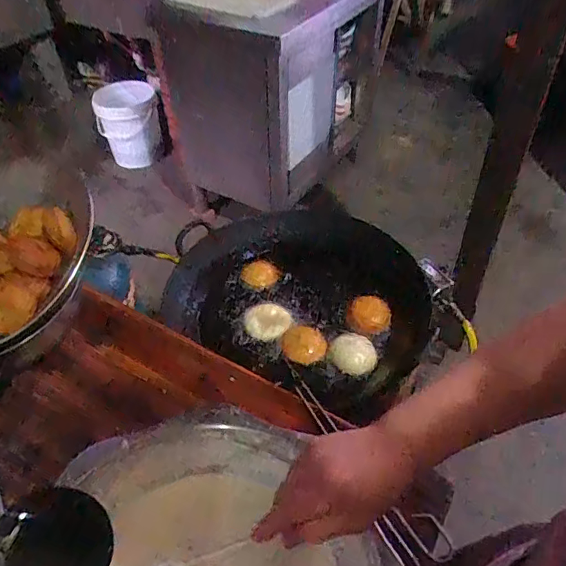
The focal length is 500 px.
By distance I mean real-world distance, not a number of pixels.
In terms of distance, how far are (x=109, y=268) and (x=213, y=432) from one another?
2.452 feet

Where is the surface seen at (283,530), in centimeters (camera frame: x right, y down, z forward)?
(0.1, 17.5, 34.9)

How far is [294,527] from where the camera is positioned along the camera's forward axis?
0.345 meters

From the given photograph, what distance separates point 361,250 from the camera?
1024 millimetres

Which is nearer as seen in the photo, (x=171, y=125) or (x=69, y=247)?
(x=69, y=247)

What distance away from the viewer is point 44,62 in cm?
210.9

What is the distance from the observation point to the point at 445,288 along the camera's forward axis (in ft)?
3.533

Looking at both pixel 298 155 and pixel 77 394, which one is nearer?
pixel 77 394

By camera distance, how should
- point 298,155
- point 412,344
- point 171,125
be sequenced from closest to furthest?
point 412,344 < point 298,155 < point 171,125

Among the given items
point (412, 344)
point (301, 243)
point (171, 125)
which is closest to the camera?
point (412, 344)

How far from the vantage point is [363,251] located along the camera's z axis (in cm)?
102.5

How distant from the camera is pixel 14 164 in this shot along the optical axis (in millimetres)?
2029

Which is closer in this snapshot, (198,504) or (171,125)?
(198,504)

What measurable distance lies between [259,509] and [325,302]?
1.456 ft

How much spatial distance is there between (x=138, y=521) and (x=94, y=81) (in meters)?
2.213

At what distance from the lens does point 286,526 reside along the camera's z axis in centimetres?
34.8

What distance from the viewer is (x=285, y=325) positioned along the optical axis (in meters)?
0.905

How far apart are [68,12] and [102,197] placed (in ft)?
2.628

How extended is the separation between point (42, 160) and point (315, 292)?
5.418 ft

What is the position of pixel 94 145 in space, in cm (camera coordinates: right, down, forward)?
(-85.5, -62.4, 224.5)

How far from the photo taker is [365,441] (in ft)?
1.179

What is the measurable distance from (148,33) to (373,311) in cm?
173.8

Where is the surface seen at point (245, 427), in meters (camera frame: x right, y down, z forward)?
(-0.041, 0.156, 0.535)
